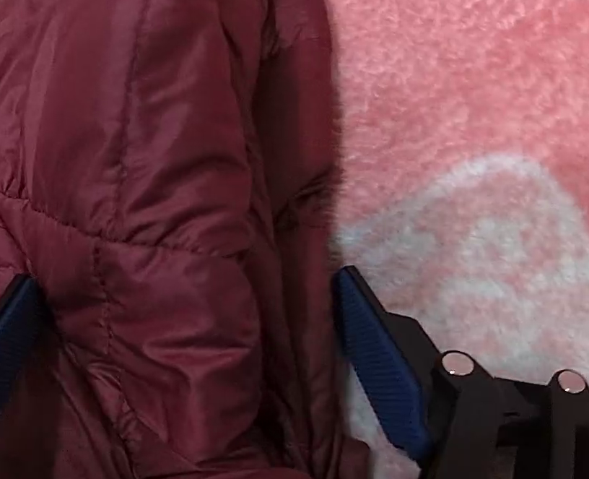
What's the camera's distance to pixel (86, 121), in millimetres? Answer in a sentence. From the lens, pixel (86, 121) is about 88 millimetres away.
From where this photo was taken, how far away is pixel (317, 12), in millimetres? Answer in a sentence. Along the camera's viewing axis, pixel (317, 12) is 139 millimetres out.
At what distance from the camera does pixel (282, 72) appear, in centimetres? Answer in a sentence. Pixel (282, 72) sits 13.2 centimetres from the camera.
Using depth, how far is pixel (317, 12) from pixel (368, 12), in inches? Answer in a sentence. Pixel (317, 12) and pixel (368, 12) sit about 0.7 inches from each other.
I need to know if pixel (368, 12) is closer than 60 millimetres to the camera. No.
